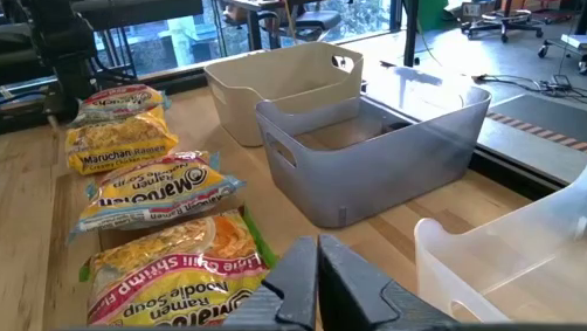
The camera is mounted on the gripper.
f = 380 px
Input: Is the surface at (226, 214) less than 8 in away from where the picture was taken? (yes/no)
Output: no
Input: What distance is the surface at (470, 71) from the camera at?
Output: 3311 mm
